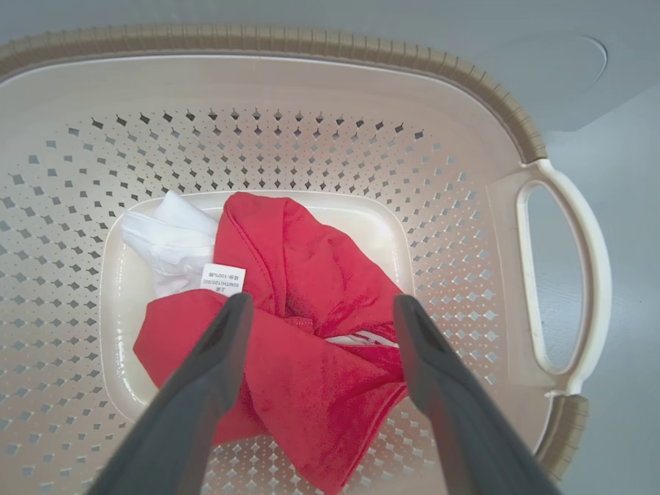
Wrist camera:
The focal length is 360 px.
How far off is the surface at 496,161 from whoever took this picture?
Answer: Around 191 millimetres.
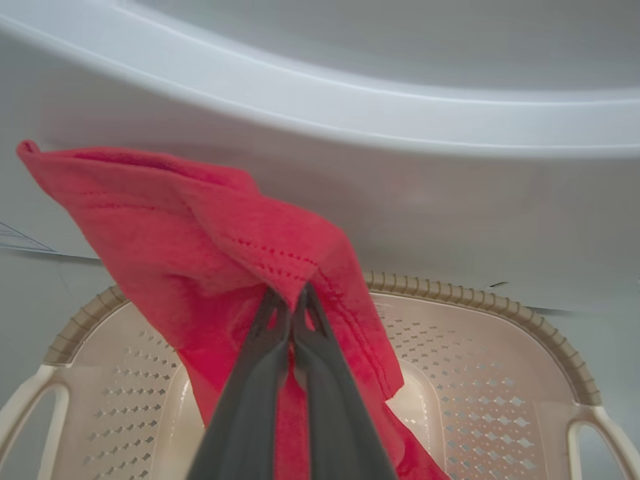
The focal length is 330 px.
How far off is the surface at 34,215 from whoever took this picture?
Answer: Around 186 millimetres.
